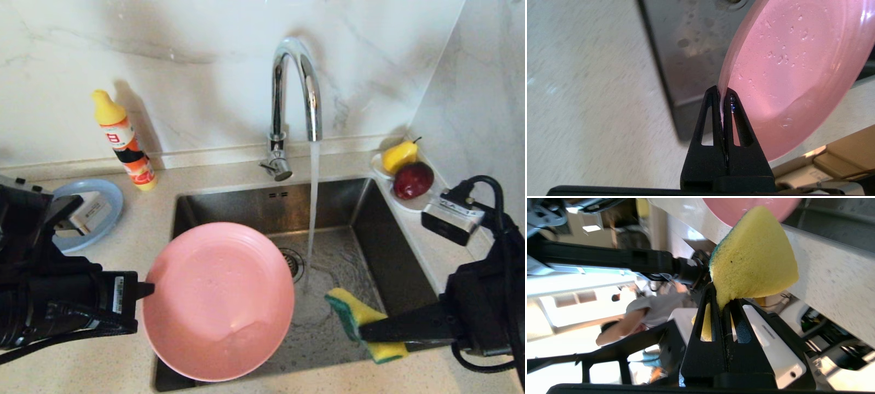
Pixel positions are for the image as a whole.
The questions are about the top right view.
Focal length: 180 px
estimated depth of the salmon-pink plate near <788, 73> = 0.189 meters.
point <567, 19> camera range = 0.208 meters.
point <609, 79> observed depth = 0.231 meters.
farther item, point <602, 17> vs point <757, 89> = Point <602, 17>.
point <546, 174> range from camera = 0.245 meters.
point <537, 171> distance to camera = 0.238 meters.
